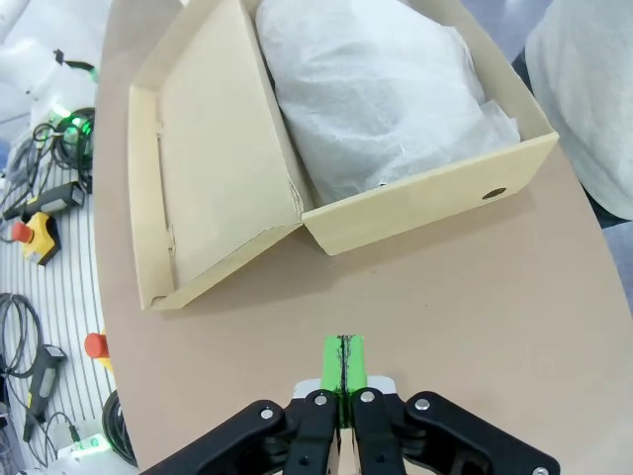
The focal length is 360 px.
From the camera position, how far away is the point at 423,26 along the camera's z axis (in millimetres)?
250

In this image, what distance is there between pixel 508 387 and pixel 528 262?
0.11 m

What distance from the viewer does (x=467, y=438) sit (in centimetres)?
7.4

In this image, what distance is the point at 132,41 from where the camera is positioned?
570 millimetres

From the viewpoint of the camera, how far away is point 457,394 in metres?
0.28

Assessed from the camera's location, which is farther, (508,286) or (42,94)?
(42,94)

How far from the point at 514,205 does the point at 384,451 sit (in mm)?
296

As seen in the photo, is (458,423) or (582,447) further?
(582,447)

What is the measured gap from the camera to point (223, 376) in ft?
1.14

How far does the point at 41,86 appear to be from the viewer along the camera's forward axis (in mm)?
577

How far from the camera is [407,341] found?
0.30 meters

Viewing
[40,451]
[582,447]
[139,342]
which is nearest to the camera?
[582,447]

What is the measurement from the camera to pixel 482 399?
0.877ft

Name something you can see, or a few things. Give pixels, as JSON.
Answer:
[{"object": "box", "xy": [434, 194]}]

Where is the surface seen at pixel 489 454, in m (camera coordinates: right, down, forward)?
(0.042, 0.048, 0.067)

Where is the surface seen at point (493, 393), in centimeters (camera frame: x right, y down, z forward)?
(16.0, 12.4, 26.5)

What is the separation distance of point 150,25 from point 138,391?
64.0 cm

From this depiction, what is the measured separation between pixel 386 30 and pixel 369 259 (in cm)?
20.5
